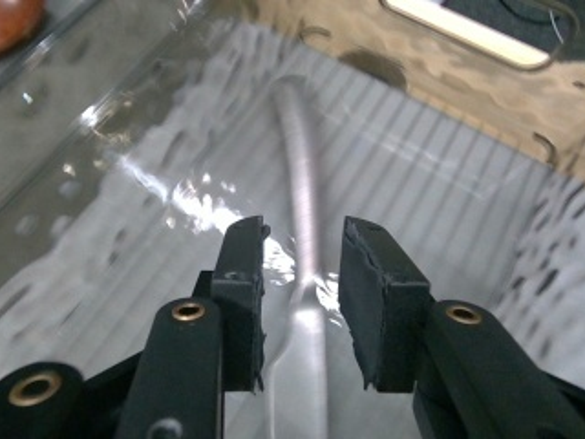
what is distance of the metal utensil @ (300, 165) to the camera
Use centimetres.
Looks like 20 centimetres.
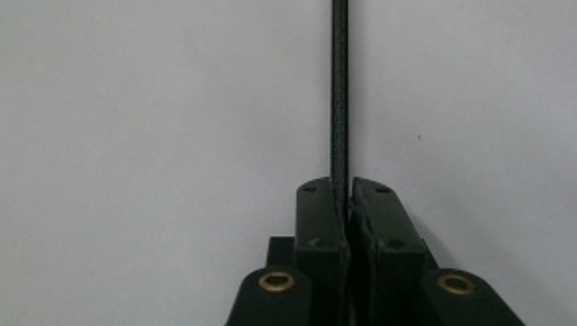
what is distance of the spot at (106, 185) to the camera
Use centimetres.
Looks like 12 centimetres.
